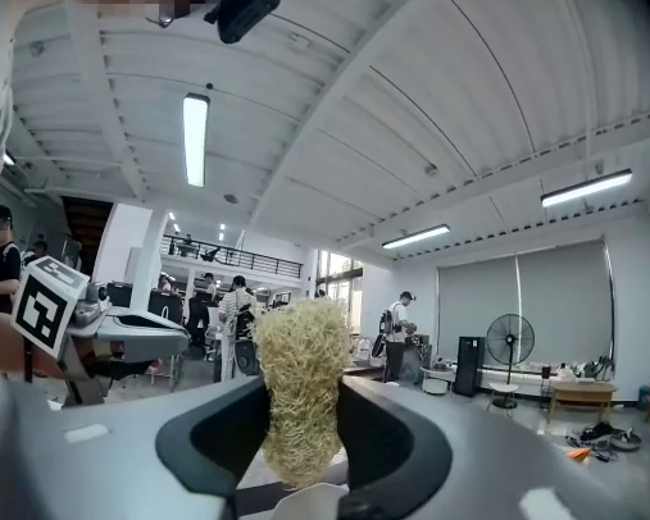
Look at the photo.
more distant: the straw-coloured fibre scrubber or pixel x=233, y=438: The straw-coloured fibre scrubber
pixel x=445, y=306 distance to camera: 372 cm
